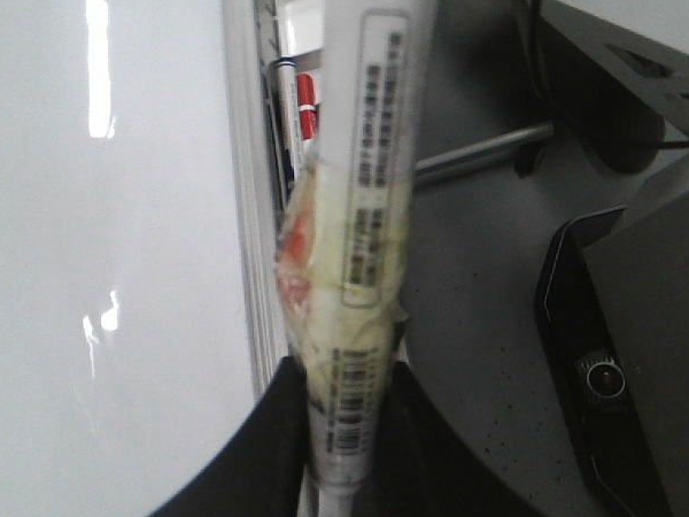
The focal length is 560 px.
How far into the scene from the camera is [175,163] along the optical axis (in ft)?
0.852

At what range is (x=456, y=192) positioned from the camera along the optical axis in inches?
47.44

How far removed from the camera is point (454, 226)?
1.190 metres

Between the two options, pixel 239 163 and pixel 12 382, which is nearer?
pixel 12 382

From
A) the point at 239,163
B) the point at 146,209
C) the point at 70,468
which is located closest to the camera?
the point at 70,468

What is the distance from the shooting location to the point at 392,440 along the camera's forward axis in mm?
90

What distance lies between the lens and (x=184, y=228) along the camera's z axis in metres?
0.250

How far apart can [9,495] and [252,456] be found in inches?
6.07

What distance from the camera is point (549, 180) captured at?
115.3cm

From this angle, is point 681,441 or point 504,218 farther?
point 504,218

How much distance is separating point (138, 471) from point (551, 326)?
936 millimetres

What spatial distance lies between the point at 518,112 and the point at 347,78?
3.932 feet

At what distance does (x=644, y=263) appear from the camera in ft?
2.344

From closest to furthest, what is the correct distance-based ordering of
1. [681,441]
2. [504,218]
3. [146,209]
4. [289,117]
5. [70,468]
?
[70,468], [146,209], [289,117], [681,441], [504,218]

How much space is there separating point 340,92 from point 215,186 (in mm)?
204

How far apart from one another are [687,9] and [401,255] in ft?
1.266

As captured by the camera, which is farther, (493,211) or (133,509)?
(493,211)

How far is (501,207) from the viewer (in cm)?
117.0

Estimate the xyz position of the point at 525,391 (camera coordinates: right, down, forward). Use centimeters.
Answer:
(33.5, 24.5, 106.2)

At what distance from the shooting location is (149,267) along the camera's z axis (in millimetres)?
237

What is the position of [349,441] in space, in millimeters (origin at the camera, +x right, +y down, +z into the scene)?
(1, 32, 100)

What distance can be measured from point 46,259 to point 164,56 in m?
0.119

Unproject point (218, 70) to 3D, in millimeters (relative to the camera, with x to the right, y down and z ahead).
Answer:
(-65, -98, 293)
